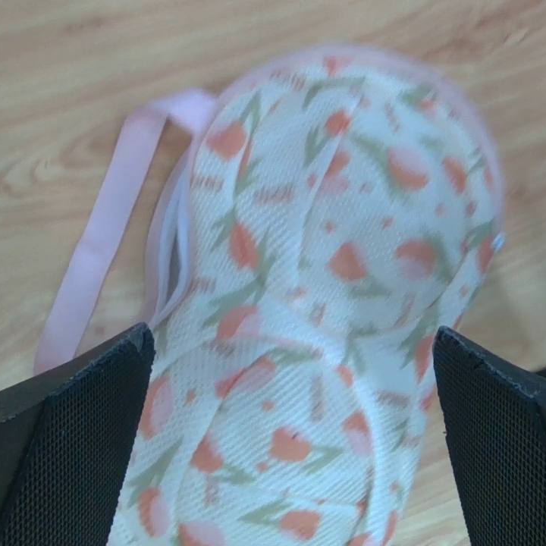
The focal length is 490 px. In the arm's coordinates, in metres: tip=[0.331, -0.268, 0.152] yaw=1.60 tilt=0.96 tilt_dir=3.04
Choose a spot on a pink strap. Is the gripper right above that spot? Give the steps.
Pink strap: at (187, 107)
Going straight down, the gripper lands at: (249, 327)
Error right in the image ≈ -0.038 m
Error up in the image ≈ 0.126 m
Image right, in the arm's axes = (cos(yaw), sin(yaw)) = (cos(1.60), sin(1.60)) = (-0.029, 1.000)
Image up, in the arm's axes = (-sin(yaw), cos(yaw)) = (-1.000, -0.029)
Move = error right × image right + error up × image up = -0.038 × (-0.029, 1.000) + 0.126 × (-1.000, -0.029) = (-0.125, -0.042) m
Target = tip + move = (0.331, -0.268) + (-0.125, -0.042) = (0.206, -0.310) m
Length of the move = √((-0.125)² + (-0.042)²) = 0.132 m
Lined up (within 0.02 m)? 0.132 ≥ 0.02, so no
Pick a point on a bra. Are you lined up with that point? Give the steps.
Bra: at (268, 467)
Going straight down, the gripper lands at: (249, 327)
Error right in the image ≈ 0.008 m
Error up in the image ≈ -0.069 m
Image right, in the arm's axes = (cos(yaw), sin(yaw)) = (cos(1.60), sin(1.60)) = (-0.029, 1.000)
Image up, in the arm's axes = (-sin(yaw), cos(yaw)) = (-1.000, -0.029)
Move = error right × image right + error up × image up = 0.008 × (-0.029, 1.000) + (-0.069) × (-1.000, -0.029) = (0.069, 0.010) m
Target = tip + move = (0.331, -0.268) + (0.069, 0.010) = (0.400, -0.258) m
Length of the move = √(0.069² + 0.010²) = 0.070 m
Lined up (within 0.02 m)? 0.070 ≥ 0.02, so no
